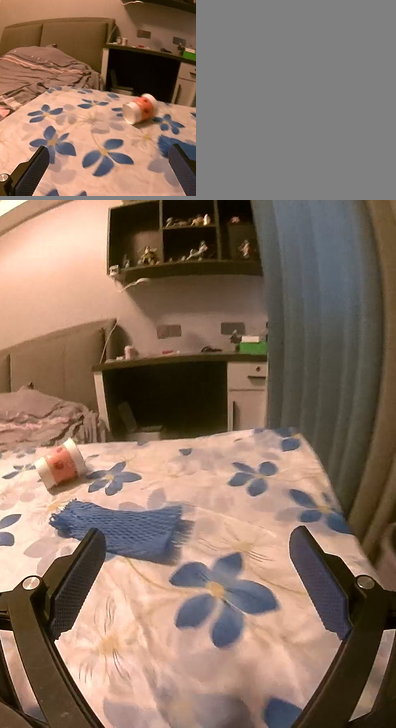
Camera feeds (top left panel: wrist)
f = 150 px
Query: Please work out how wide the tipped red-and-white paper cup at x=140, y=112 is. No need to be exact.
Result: 7 centimetres
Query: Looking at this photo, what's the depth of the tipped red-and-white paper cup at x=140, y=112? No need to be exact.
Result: 38 centimetres
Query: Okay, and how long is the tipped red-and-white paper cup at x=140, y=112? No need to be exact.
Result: 10 centimetres
